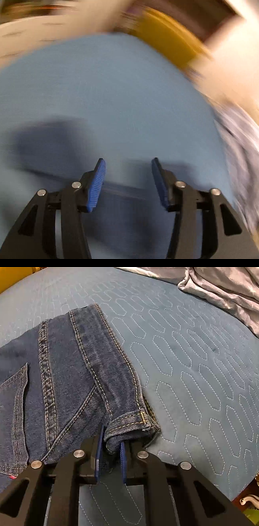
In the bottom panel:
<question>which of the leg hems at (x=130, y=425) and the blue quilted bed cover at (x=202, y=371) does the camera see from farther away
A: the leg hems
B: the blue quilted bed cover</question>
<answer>B</answer>
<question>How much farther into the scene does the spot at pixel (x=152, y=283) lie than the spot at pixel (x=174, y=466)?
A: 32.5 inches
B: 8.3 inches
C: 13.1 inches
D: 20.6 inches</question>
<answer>B</answer>
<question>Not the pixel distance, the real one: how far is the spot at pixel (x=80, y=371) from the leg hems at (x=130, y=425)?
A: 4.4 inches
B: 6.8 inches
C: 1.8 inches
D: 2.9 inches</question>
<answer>D</answer>
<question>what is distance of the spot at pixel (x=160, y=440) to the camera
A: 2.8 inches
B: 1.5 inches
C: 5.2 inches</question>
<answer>C</answer>
